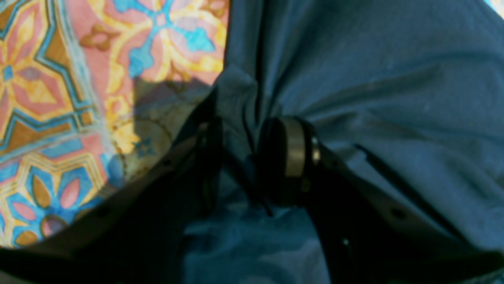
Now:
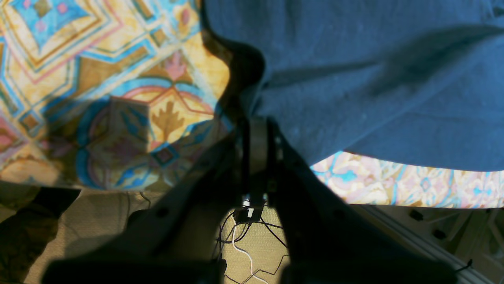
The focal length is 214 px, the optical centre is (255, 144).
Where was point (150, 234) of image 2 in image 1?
on the gripper
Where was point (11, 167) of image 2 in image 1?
out of view
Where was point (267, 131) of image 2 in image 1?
on the gripper
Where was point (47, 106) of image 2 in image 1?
out of view
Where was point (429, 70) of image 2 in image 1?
out of view
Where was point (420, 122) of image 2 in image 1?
out of view
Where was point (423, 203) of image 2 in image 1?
out of view
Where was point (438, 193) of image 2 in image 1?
out of view
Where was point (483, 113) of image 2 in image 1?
out of view
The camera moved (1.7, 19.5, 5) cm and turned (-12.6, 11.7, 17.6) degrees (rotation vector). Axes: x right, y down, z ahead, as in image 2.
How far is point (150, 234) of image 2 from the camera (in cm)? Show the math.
In image 1: it moves with the camera, so can't triangulate
Estimated depth: about 5.7 cm
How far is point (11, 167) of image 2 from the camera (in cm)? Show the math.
In image 1: out of view, so can't triangulate
Estimated depth: about 10.6 cm
